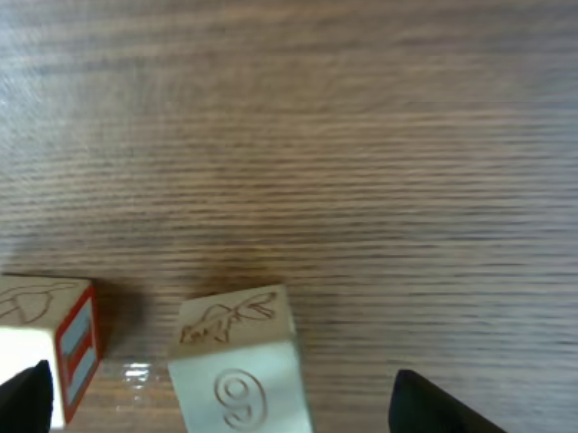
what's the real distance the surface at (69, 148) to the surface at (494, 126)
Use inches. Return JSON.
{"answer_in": 4.3}
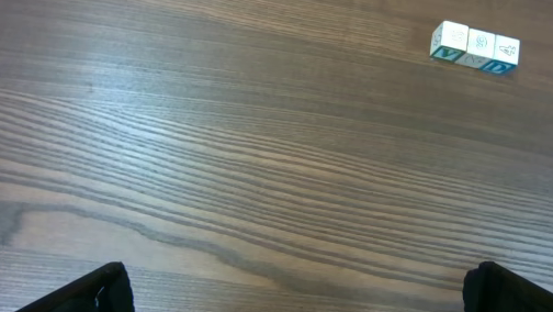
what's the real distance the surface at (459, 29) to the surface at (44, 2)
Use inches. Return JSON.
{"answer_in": 17.9}
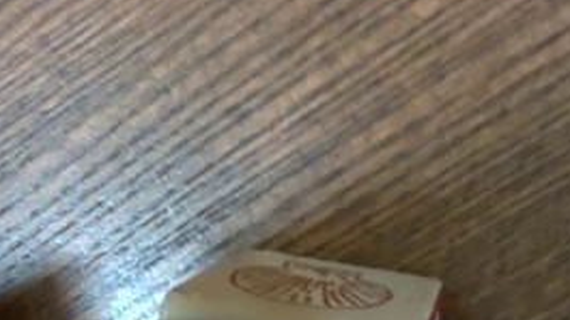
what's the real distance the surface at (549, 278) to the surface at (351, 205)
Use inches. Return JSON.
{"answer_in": 1.2}
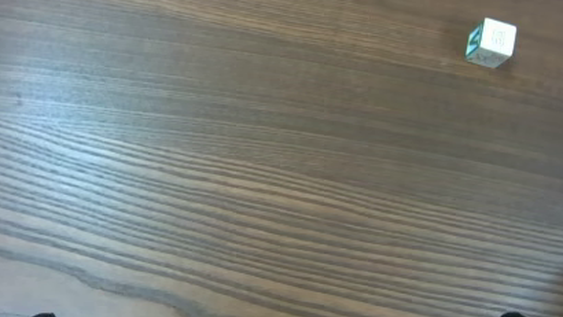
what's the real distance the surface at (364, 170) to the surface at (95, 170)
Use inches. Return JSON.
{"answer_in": 9.0}
